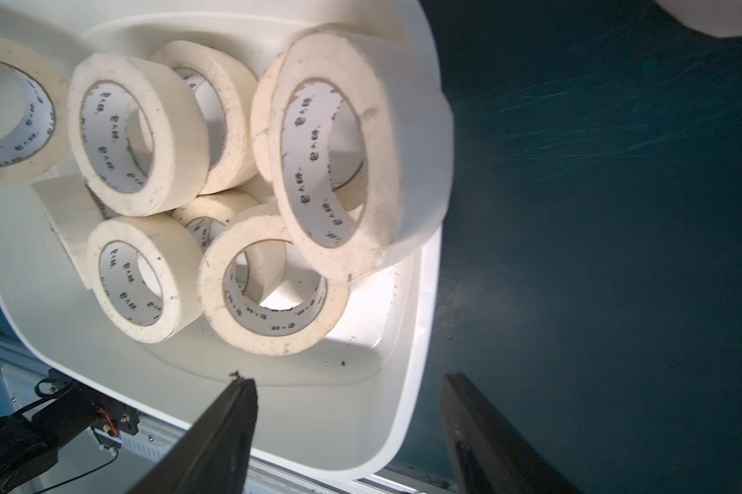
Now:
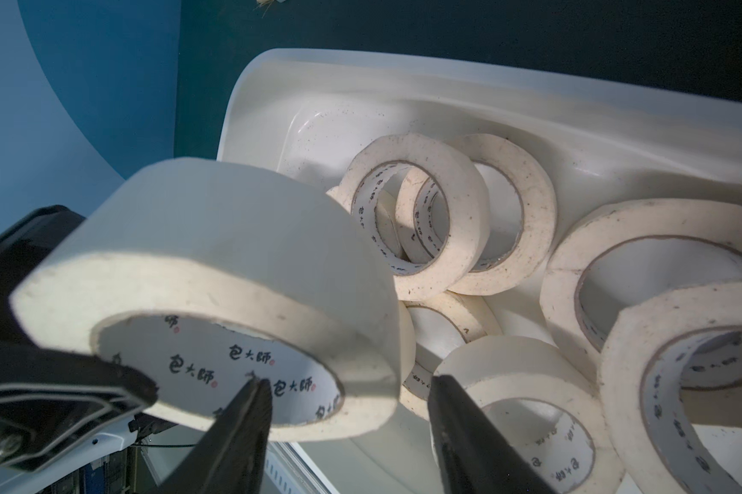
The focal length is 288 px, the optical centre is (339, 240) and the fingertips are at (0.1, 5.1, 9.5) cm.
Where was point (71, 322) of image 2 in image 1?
out of view
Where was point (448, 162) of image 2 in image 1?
[126, 67]
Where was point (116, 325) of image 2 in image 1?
out of view
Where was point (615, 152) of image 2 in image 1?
[277, 27]
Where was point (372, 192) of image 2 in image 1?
[111, 130]
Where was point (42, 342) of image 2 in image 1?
out of view
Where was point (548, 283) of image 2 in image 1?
[255, 150]
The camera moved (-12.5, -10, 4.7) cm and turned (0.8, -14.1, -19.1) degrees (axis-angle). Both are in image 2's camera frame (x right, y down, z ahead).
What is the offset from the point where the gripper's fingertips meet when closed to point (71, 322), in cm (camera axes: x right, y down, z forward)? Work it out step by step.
Match in image 1: out of view, so can't triangulate
Estimated depth ≈ 8.3 cm
Right of the camera ≈ -7.7 cm
Down from the camera ≈ 2.2 cm
Offset = (right, down, depth) − fingertips = (-7.7, 2.2, 8.3) − (0.1, 5.1, 9.5) = (-7.8, -2.9, -1.2) cm
If I closed now, would that point be between the fingertips? no
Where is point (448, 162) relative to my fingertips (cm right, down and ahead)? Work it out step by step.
Match in image 1: (126, 67)
Lens distortion: small
With the camera's turn undone = (126, 67) rotated by (-0.8, 14.1, 19.1) degrees = (277, 49)
Parallax in x = 277 − 448 = -171 px
Pixels from centre = 277 − 339 = -62 px
Depth = (focal length × move right − pixels from centre × move ahead) / parallax = (288 × (-12.5) − (-62) × 4.7) / (-171) = (-3600 − (-291.4)) / (-171) = -3308.6 / (-171) = 19.3 cm
Right of the camera ≈ 7.3 cm
Down from the camera ≈ -4.9 cm
Offset = (right, down, depth) − fingertips = (7.3, -4.9, 19.3) − (0.1, 5.1, 9.5) = (7.2, -10.0, 9.8) cm
If I closed now, would that point be between the fingertips? no
